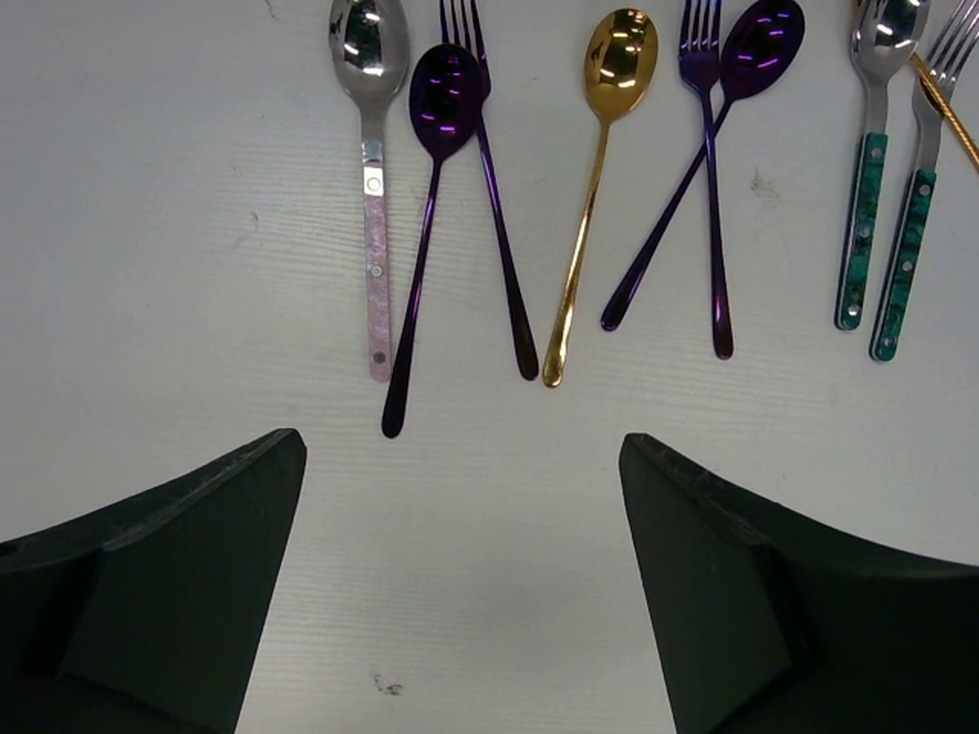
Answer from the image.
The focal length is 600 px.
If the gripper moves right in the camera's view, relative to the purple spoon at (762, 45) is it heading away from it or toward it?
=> toward it
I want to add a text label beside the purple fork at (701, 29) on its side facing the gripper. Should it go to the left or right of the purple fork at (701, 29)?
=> left
